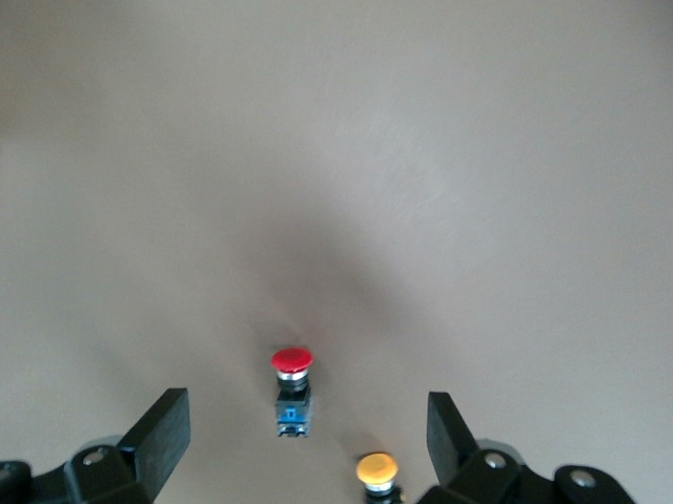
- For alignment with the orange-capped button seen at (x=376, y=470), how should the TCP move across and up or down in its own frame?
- Right by 4.9 cm, down by 17.4 cm.
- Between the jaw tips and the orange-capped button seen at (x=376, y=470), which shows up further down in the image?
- The orange-capped button seen at (x=376, y=470).
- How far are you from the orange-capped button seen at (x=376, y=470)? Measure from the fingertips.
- About 27.3 cm.
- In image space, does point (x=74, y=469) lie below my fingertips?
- Yes.
